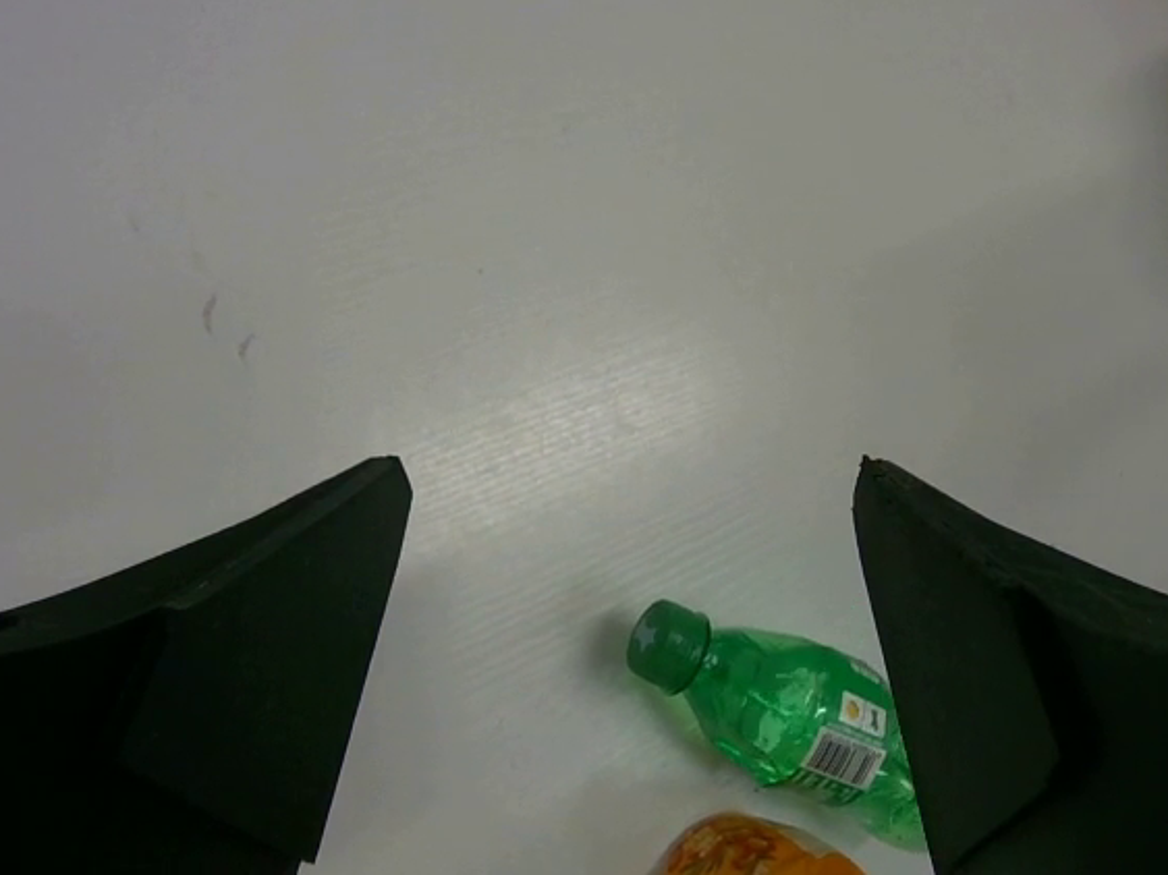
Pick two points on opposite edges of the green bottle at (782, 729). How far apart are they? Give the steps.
Real span ≈ 5.6 cm
Edge pixels: (759, 781), (822, 645)
Span in pixels = √((822 - 759)² + (781 - 645)²) = 150 px
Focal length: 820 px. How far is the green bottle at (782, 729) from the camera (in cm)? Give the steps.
Distance from the camera = focal length × real span / span in pixels = 820 × 5.6 / 150 = 30.6 cm
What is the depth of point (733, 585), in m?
0.356
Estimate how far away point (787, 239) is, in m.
0.409
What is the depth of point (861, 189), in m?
0.439
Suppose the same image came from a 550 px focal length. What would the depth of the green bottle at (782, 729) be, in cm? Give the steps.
Distance from the camera = focal length × real span / span in pixels = 550 × 5.6 / 150 = 20.5 cm
